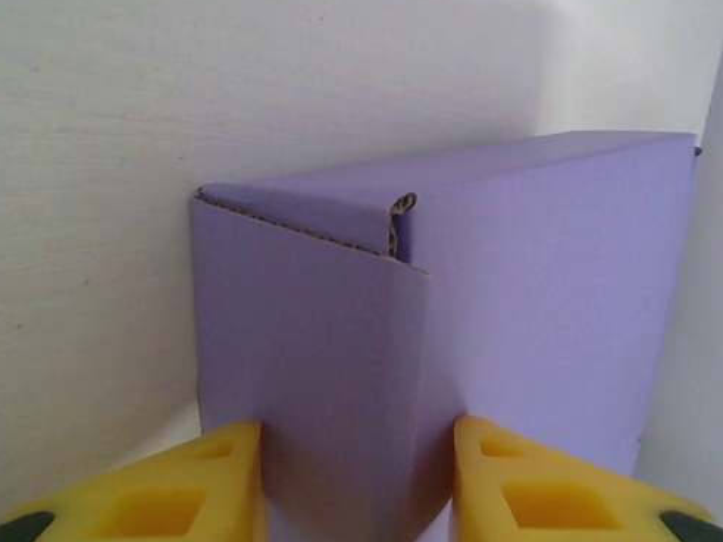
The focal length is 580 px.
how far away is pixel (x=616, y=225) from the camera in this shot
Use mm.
127
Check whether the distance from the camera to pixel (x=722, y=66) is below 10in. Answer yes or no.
No
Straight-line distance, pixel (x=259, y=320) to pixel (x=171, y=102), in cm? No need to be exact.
3
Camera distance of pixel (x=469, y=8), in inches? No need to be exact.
6
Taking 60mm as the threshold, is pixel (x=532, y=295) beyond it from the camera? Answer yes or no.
Yes
